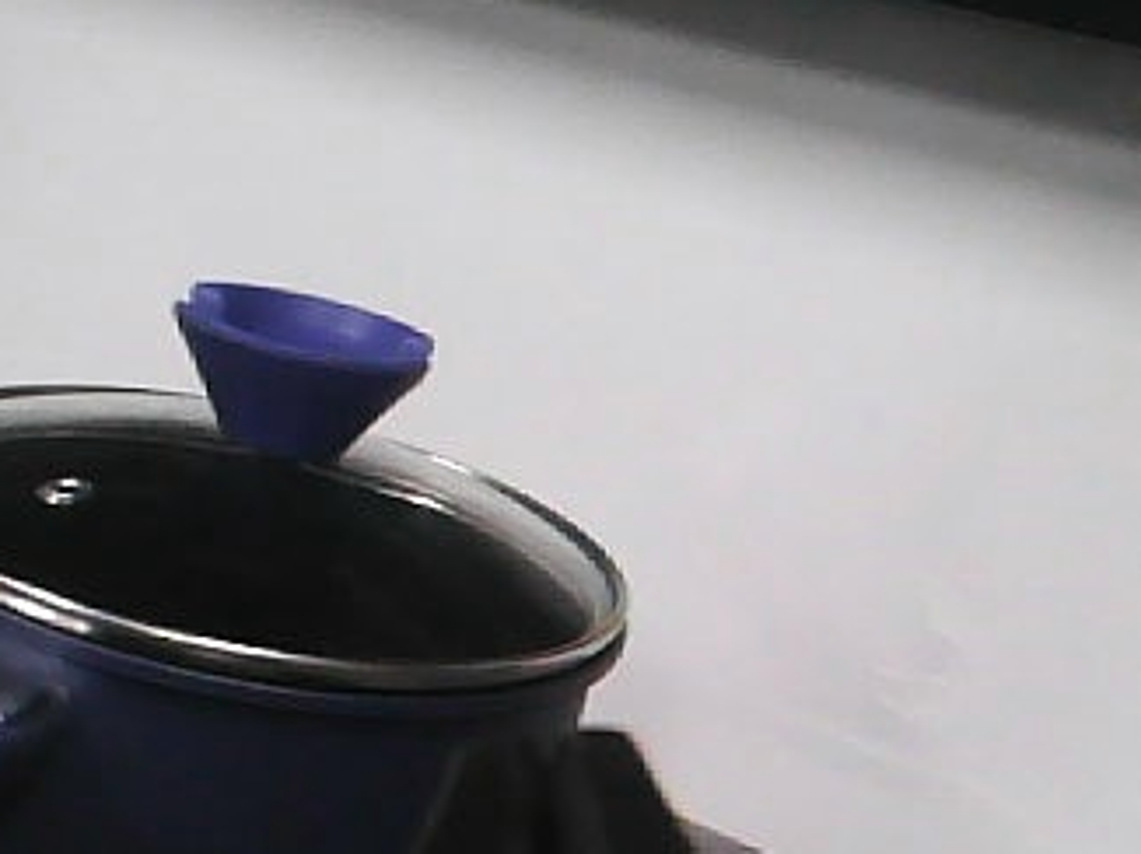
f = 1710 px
Q1. For a two-finger grasp, how wide is the blue cone-shaped knob at <306, 358> in mm?
A1. 50

Q2. Is the blue cone-shaped knob at <306, 358> or is the pot at <183, 754> the farther one from the camera?
A2. blue cone-shaped knob

